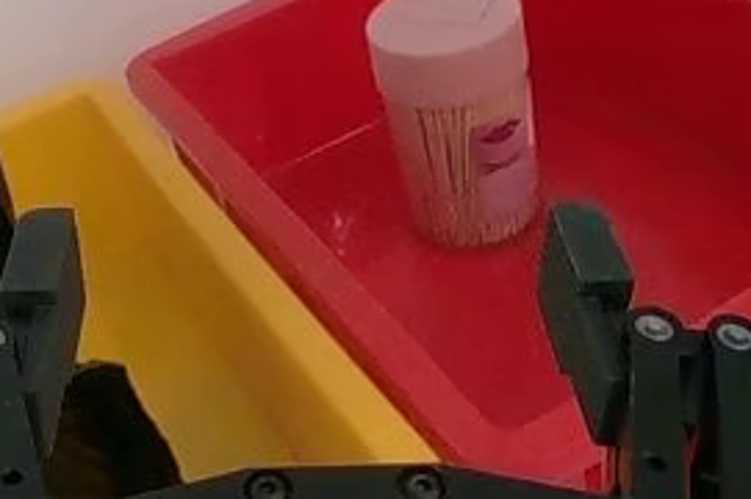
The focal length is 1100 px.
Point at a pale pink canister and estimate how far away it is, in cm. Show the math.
Position in the image: (447, 40)
Endpoints: (390, 123), (529, 100)
Span in the image = sqrt((529 - 390)**2 + (123 - 100)**2) = 141 px
Real span ~ 4.6 cm
Depth = focal length * real span / span in the image = 1100 * 4.6 / 141 = 35.9 cm
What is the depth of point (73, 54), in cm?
44.1
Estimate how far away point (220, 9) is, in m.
0.465
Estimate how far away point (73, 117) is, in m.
0.404
